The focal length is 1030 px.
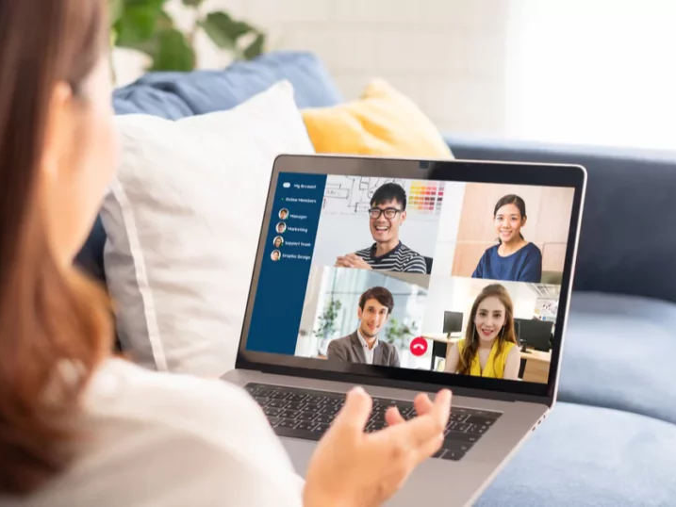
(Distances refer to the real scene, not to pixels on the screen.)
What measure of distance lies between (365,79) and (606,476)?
79.8 inches

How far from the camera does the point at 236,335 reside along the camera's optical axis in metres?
1.18

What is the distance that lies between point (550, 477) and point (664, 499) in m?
0.13

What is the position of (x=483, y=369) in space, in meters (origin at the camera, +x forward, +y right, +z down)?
(1.05, 0.15, 0.12)

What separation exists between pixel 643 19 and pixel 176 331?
1.97 metres

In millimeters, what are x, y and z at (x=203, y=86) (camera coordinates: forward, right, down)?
(1637, -212, -264)

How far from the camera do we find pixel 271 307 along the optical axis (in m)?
1.14

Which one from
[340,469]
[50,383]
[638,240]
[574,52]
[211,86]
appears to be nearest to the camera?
[50,383]

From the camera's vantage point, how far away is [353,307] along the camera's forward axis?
1.11m

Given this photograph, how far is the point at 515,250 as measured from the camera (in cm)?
109

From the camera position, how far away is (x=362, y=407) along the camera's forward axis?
70 cm

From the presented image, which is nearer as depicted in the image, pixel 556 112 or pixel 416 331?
pixel 416 331

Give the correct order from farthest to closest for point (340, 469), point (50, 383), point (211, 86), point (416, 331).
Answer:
point (211, 86) > point (416, 331) > point (340, 469) > point (50, 383)

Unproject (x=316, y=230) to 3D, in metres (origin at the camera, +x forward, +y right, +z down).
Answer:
(1.15, -0.02, -0.03)

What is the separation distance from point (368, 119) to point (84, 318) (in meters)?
1.34

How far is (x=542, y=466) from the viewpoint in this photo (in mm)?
1171

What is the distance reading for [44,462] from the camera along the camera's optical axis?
1.45ft

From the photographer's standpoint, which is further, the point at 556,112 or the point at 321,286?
the point at 556,112

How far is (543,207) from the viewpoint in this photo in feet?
3.59

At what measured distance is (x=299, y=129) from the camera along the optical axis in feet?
4.91

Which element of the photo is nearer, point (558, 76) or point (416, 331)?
point (416, 331)

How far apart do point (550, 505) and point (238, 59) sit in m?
1.87

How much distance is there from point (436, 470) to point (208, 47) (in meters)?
2.48
